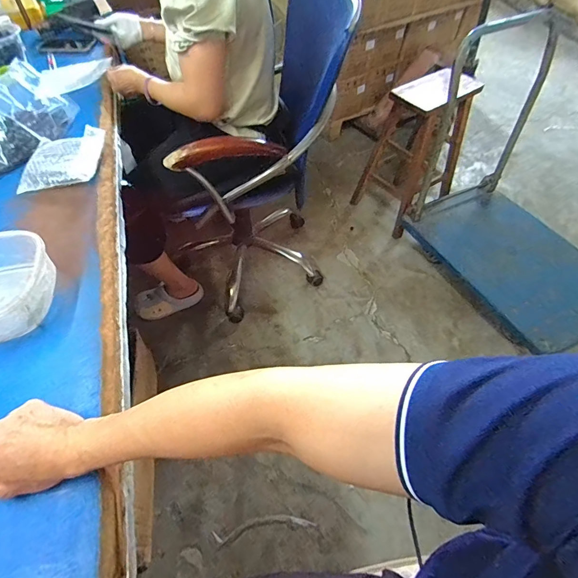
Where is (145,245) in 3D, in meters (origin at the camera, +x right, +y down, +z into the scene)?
(-0.495, -0.155, 1.232)

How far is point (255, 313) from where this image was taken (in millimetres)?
1381

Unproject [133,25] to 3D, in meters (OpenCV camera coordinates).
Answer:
(-0.438, -0.745, 0.963)

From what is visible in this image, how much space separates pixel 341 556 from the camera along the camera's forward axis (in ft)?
3.15

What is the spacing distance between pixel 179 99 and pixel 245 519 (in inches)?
42.75

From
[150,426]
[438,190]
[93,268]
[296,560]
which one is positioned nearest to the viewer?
[150,426]

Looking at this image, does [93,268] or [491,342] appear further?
[491,342]

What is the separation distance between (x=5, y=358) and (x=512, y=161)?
219.3 centimetres

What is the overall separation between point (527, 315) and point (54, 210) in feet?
4.42

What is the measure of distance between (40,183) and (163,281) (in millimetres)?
644

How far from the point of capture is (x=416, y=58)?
2.05 m

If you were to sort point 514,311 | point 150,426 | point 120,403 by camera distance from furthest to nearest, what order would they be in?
point 514,311, point 120,403, point 150,426

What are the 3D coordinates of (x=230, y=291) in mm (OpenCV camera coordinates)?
(-212, 4, 1318)

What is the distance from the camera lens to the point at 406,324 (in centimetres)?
135.6

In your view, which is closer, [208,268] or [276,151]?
[276,151]

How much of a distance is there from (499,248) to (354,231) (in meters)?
0.54

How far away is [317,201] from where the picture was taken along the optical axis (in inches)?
68.57

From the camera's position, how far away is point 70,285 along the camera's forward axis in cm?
56.6

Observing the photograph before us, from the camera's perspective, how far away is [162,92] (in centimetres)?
83.6

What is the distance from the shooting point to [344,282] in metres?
1.46

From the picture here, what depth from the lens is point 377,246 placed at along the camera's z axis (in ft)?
5.07

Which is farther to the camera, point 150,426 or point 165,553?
point 165,553

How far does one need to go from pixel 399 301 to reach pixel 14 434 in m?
1.24
